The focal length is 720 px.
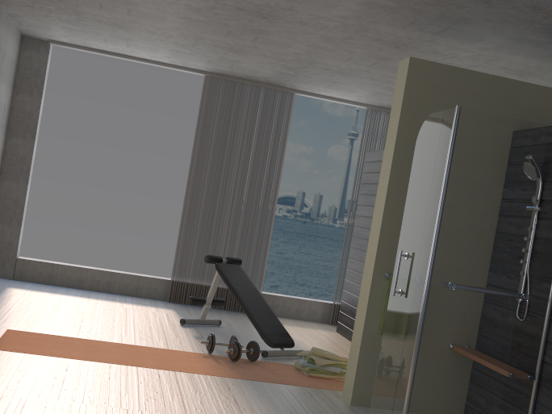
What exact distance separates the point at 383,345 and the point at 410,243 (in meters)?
0.71

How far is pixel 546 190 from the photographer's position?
174 inches

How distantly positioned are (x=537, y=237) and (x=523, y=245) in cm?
11

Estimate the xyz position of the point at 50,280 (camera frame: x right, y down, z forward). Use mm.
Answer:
(-2620, 853, 8247)

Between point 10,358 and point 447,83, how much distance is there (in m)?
3.59

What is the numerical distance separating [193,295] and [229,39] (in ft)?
10.8

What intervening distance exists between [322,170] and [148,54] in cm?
3103

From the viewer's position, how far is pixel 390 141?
5199 millimetres

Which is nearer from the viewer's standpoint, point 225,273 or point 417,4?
point 417,4

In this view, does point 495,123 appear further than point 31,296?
No

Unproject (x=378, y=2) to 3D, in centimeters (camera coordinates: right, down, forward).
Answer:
(68, -136, 482)

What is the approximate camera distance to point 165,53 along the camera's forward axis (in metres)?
7.76

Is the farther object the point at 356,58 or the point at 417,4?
the point at 356,58

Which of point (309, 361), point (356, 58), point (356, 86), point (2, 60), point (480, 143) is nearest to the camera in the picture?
point (480, 143)

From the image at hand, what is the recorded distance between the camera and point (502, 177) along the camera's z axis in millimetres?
4349

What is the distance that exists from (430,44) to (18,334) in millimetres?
3934

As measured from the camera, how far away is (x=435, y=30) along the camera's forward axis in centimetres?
525

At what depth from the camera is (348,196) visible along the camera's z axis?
3824 centimetres

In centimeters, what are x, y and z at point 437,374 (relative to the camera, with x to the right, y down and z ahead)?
(97, 101, 430)

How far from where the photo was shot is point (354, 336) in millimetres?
5231

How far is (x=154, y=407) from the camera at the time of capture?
4247 millimetres

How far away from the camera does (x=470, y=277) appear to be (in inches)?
170

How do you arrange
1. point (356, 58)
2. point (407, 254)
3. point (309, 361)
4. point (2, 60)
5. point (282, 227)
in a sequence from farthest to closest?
point (282, 227), point (2, 60), point (356, 58), point (309, 361), point (407, 254)
